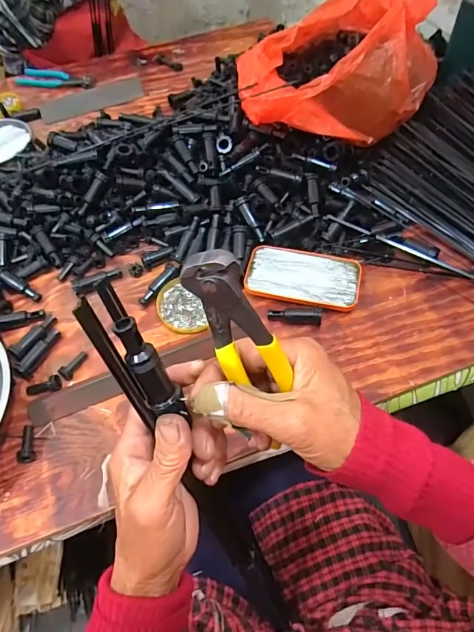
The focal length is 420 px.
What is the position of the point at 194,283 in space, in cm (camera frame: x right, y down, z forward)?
(-2.2, -1.7, 21.8)

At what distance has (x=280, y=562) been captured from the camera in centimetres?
53.2

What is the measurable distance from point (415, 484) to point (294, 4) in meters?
1.48

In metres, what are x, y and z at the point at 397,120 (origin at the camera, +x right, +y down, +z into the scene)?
(0.235, -0.286, 0.615)

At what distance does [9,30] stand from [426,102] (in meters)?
0.90

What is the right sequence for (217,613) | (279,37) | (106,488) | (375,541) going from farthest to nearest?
1. (279,37)
2. (375,541)
3. (217,613)
4. (106,488)

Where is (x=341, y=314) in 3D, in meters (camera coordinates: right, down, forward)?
(0.133, -0.002, 0.533)

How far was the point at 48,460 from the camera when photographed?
1.482ft

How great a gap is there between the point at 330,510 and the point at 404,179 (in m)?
0.48

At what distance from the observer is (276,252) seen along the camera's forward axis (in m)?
0.57

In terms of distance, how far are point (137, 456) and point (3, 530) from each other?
250mm

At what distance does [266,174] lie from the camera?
0.60m

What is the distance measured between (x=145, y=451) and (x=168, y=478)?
0.03 meters

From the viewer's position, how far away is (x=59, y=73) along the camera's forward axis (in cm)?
88.3

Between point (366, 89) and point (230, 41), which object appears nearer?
point (366, 89)

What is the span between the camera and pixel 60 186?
628 mm

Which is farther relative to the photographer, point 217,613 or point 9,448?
point 9,448

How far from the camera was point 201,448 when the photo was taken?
0.27 meters

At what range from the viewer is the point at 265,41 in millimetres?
635

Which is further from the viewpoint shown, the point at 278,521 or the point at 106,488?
the point at 278,521

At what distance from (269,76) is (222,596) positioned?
701mm

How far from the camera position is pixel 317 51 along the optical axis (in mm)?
721

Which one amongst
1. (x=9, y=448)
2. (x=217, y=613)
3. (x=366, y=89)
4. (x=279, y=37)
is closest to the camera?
(x=217, y=613)
